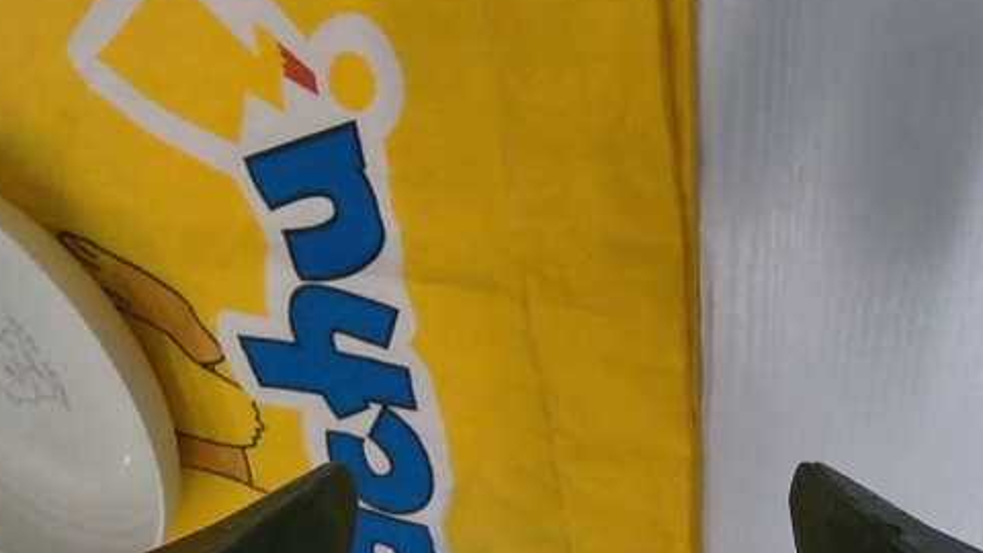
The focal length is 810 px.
With the gripper as reference, the cloth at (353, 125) sits to the left.
Straight-line range from the fingertips to the plate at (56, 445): 31 centimetres.
In the pointing direction, the distance still to close between the jaws and the cloth is 12 centimetres.
